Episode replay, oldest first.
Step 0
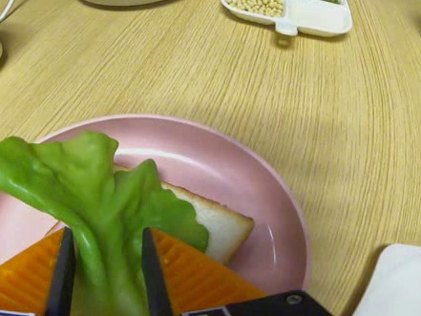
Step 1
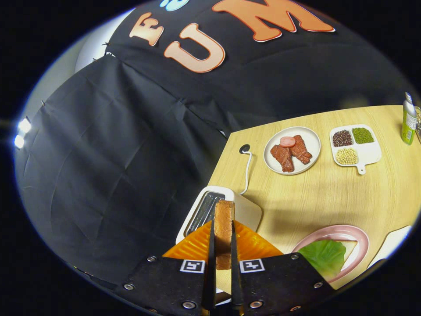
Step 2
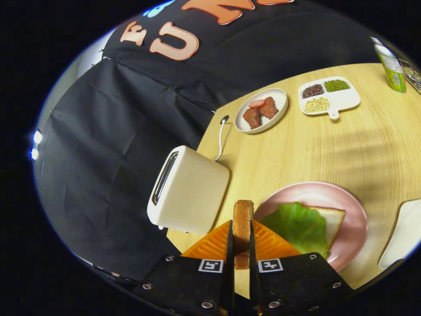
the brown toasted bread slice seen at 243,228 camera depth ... 11.1 centimeters
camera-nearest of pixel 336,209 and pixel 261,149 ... pixel 336,209
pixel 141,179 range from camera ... 85.8 centimeters
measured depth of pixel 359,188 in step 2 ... 12.1 centimeters
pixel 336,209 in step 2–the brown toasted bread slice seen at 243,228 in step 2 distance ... 14.7 centimeters
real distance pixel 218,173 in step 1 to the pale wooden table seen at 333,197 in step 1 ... 47.3 centimeters
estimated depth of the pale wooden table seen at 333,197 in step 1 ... 24.1 centimeters
